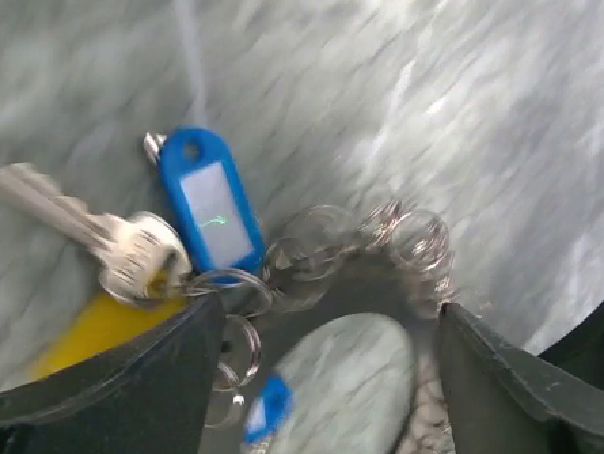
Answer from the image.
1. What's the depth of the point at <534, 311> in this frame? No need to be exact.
0.28 m
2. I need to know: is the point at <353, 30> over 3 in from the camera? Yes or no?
Yes
